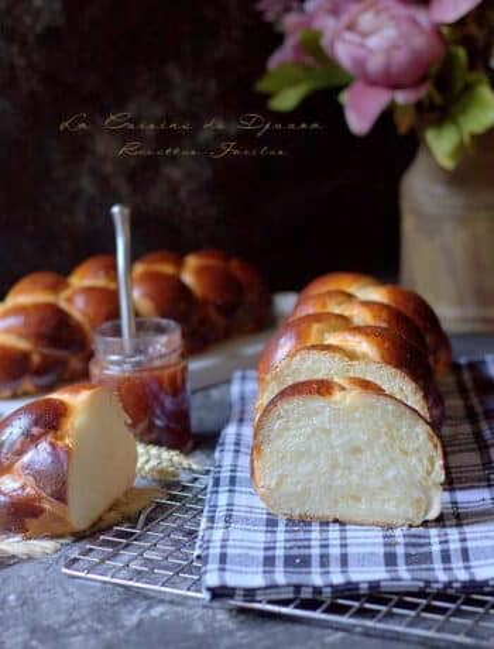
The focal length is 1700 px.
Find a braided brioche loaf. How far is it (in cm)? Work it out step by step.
Position in the image: (353, 405)
Edges: (342, 518), (364, 275)
Apparent size = √((364 - 342)² + (518 - 275)²) = 244 px
Real size ≈ 14.2 cm
Depth = focal length · real size / apparent size = 1700 · 14.2 / 244 = 98.9 cm
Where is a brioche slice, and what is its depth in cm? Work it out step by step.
Position in the image: (346, 456)
Edges: (254, 436), (442, 478)
Apparent size = √((442 - 254)² + (478 - 436)²) = 193 px
Real size ≈ 11.1 cm
Depth = focal length · real size / apparent size = 1700 · 11.1 / 193 = 97.8 cm
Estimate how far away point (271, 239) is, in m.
1.443
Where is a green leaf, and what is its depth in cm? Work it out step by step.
Position in the image: (299, 82)
Edges: (258, 91), (346, 72)
Apparent size = √((346 - 258)² + (91 - 72)²) = 90 px
Real size ≈ 6.9 cm
Depth = focal length · real size / apparent size = 1700 · 6.9 / 90 = 130.3 cm
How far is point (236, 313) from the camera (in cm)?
130.1
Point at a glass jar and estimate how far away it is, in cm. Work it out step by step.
Position in the image: (147, 378)
Edges: (117, 320), (179, 449)
Apparent size = √((179 - 117)² + (449 - 320)²) = 143 px
Real size ≈ 9.5 cm
Depth = focal length · real size / apparent size = 1700 · 9.5 / 143 = 112.9 cm
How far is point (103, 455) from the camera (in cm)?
102.6
